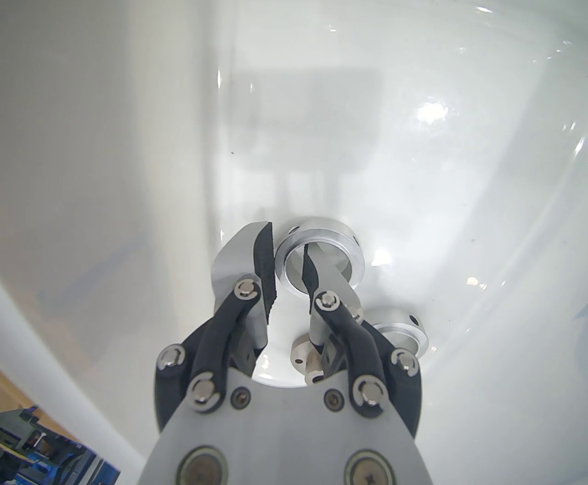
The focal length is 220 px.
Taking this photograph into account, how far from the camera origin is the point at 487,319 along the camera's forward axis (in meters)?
0.138

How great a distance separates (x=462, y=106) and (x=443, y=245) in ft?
0.221

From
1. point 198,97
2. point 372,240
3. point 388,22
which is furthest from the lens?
point 372,240

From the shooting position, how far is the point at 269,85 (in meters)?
0.093

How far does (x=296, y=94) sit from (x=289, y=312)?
0.134m

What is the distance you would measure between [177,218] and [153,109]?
0.189 feet

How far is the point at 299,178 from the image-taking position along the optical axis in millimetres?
111

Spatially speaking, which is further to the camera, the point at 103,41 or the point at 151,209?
the point at 151,209

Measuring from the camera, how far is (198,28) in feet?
0.278

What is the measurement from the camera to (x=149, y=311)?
5.93 inches

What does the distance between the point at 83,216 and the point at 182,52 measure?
0.084 m

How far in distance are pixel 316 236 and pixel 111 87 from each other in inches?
4.63

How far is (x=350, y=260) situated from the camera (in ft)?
0.390

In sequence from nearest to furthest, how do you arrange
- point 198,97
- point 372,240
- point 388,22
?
1. point 388,22
2. point 198,97
3. point 372,240

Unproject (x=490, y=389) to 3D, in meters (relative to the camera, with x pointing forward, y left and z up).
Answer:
(0.174, -0.176, -0.124)

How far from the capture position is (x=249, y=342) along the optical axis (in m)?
0.088

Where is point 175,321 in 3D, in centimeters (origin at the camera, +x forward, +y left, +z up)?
(18.1, 9.3, -6.4)

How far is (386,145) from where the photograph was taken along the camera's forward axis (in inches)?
3.86

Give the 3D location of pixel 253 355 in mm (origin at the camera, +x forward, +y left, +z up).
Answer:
(91, 14, -46)

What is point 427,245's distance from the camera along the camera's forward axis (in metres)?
0.119

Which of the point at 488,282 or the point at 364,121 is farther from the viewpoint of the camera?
the point at 488,282

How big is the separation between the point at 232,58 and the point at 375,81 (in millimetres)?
60
